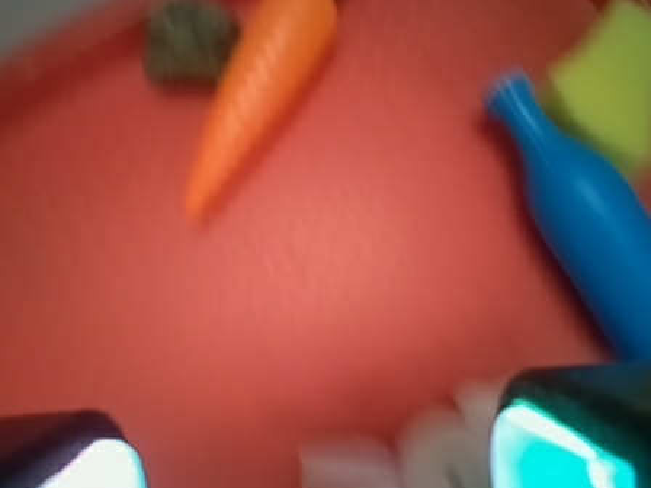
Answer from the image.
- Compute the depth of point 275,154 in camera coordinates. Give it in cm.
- Approximately 18.8 cm.
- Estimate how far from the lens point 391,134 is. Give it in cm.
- Approximately 18.9 cm.
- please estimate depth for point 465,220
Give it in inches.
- Approximately 7.2 in.
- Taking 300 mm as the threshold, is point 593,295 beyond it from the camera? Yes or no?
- No.
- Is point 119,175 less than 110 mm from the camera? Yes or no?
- No.
